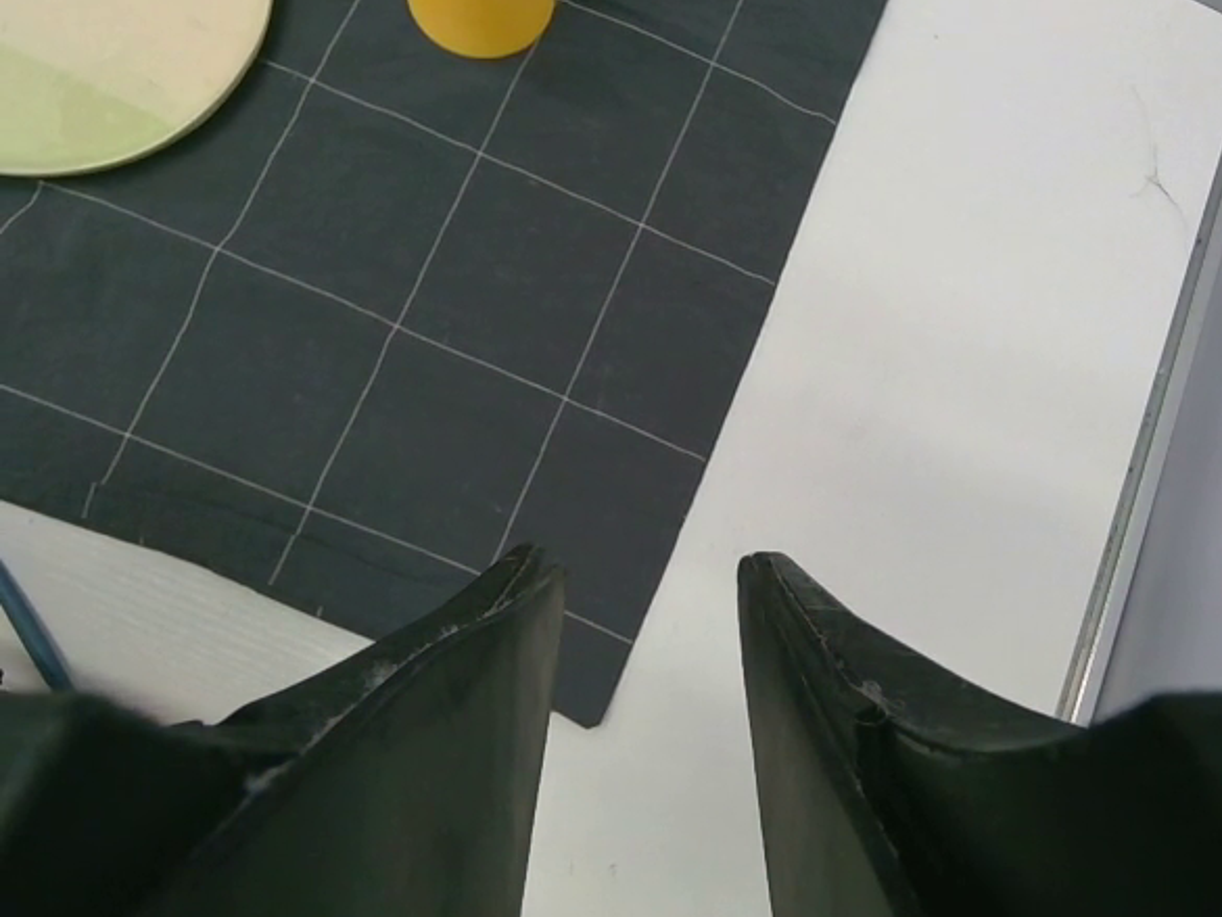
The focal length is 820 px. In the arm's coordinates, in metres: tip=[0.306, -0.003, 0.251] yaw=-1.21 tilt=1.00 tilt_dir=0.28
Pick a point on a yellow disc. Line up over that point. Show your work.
Yellow disc: at (475, 9)
Spot straight below the gripper: (592, 564)
Gap right in the picture ≈ -0.064 m
Gap up in the picture ≈ 0.278 m
Picture right, in the arm's axes = (cos(yaw), sin(yaw)) = (cos(-1.21), sin(-1.21)) = (0.353, -0.936)
Picture up, in the arm's axes = (-sin(yaw), cos(yaw)) = (0.936, 0.353)
Move = gap right * picture right + gap up * picture up = -0.064 * (0.353, -0.936) + 0.278 * (0.936, 0.353) = (0.238, 0.158) m
Goal = tip + move = (0.306, -0.003) + (0.238, 0.158) = (0.544, 0.155) m
Length of the move = sqrt(0.238^2 + 0.158^2) = 0.286 m
Lined up before moving (within 0.02 m)? 0.286 >= 0.02, so no
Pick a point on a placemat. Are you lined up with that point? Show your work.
Placemat: at (420, 320)
Spot straight below the gripper: (592, 564)
Gap right in the picture ≈ -0.083 m
Gap up in the picture ≈ 0.116 m
Picture right, in the arm's axes = (cos(yaw), sin(yaw)) = (cos(-1.21), sin(-1.21)) = (0.353, -0.936)
Picture up, in the arm's axes = (-sin(yaw), cos(yaw)) = (0.936, 0.353)
Move = gap right * picture right + gap up * picture up = -0.083 * (0.353, -0.936) + 0.116 * (0.936, 0.353) = (0.079, 0.119) m
Goal = tip + move = (0.306, -0.003) + (0.079, 0.119) = (0.385, 0.116) m
Length of the move = sqrt(0.079^2 + 0.119^2) = 0.143 m
Lined up (within 0.02 m)? 0.143 >= 0.02, so no
